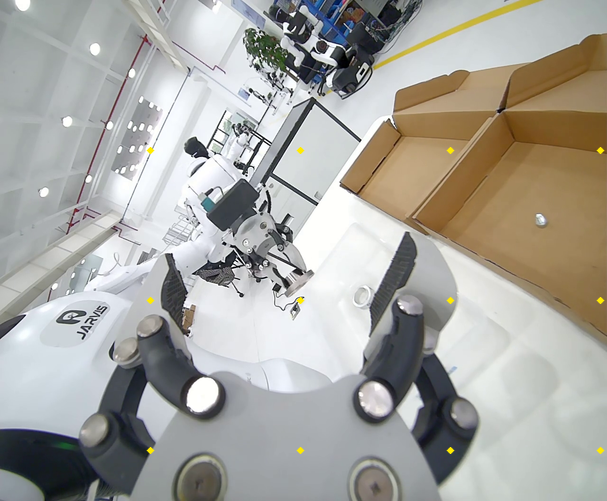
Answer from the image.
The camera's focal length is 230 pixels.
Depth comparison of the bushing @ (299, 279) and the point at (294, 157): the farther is the point at (294, 157).
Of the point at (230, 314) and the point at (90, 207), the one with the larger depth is the point at (90, 207).
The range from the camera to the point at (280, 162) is 1.0 m.
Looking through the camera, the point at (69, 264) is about 4.3 m away.
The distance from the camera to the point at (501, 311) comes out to 0.3 m.
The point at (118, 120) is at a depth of 4.3 m.
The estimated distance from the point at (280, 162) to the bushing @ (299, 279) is 0.8 m.
